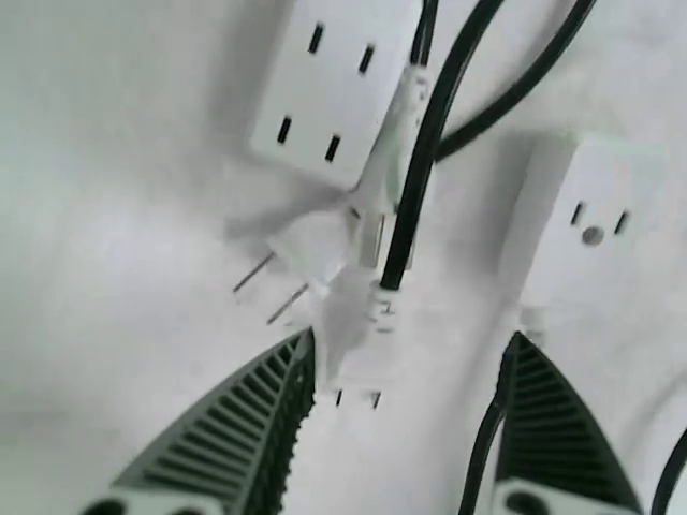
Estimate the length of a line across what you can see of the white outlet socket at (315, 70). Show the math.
Real size ≈ 2.9 cm
Edge pixels: (273, 57), (392, 96)
Size in pixels = √((392 - 273)² + (96 - 57)²) = 125 px
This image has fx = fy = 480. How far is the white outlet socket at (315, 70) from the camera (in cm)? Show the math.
Depth = focal length · real size / size in pixels = 480 · 2.9 / 125 = 11.1 cm
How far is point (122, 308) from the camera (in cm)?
15.0
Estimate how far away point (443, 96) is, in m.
0.118
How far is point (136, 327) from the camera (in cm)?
15.2
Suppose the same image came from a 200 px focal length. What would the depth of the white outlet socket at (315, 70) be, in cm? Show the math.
Depth = focal length · real size / size in pixels = 200 · 2.9 / 125 = 4.6 cm
